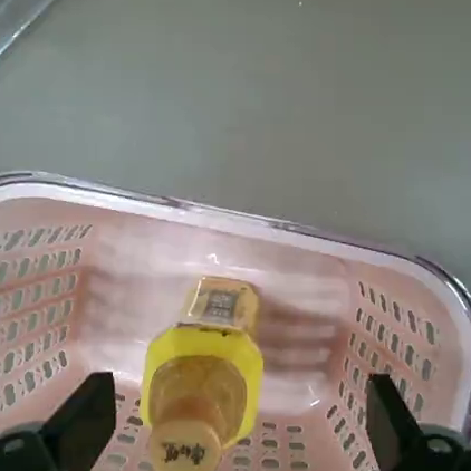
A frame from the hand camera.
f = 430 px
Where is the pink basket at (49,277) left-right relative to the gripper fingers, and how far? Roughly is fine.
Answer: 6 inches to the left.
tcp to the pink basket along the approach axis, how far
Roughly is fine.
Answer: Around 6 inches to go.
